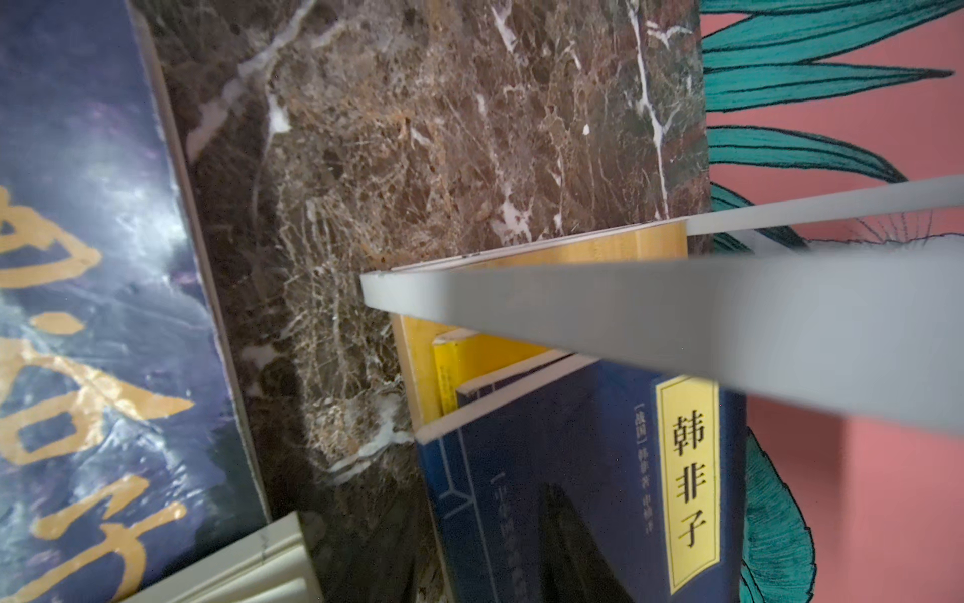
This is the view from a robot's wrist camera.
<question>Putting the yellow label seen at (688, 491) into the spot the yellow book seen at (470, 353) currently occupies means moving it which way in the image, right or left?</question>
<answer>left</answer>
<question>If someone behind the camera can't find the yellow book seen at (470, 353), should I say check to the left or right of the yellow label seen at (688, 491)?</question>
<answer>left</answer>
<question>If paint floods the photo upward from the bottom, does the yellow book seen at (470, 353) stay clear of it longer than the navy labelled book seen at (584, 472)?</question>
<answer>yes</answer>
